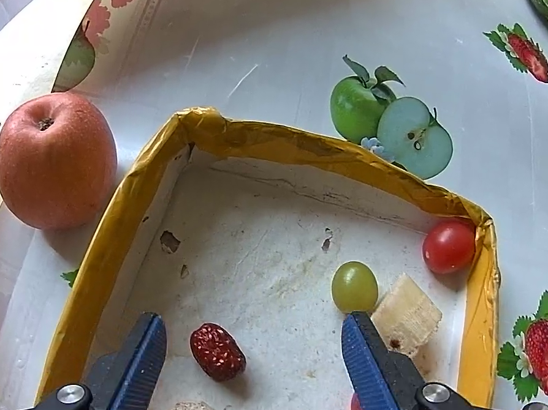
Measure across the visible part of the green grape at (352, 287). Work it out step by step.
Actual size ≈ 2.4 cm
Opposite edges: (331, 287), (377, 287)
Size in pixels = 377 - 331 = 46 px
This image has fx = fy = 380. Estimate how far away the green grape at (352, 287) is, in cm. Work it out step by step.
Distance from the camera = focal length * actual size / size in pixels = 380 * 2.4 / 46 = 19.8 cm
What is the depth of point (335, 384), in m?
0.18
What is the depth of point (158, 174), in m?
0.18
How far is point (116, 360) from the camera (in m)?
0.09
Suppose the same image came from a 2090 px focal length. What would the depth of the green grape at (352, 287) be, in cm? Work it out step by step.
Distance from the camera = focal length * actual size / size in pixels = 2090 * 2.4 / 46 = 109.0 cm
